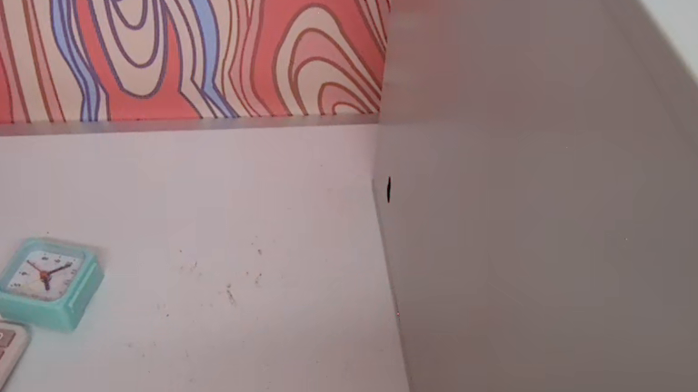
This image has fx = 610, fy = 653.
The estimated width of the teal clock is 7 centimeters.
From the viewpoint of this photo, the teal clock is 49 centimeters away.
